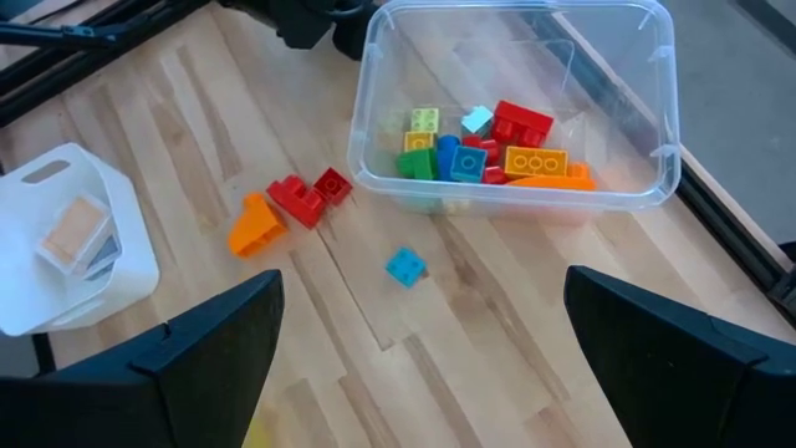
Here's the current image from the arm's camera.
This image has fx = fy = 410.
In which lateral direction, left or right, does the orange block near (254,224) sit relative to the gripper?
Left.
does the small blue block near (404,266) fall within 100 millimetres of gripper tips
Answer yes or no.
No
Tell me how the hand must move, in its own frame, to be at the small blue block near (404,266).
It's 0.001 metres left, 0.141 metres down and 0.298 metres forward in the gripper's frame.
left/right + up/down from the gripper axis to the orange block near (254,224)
The alignment correction needed for the orange block near (254,224) in gripper coordinates is 0.174 metres left and 0.109 metres down.
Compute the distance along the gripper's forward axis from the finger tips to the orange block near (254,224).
0.340 metres from the fingertips.
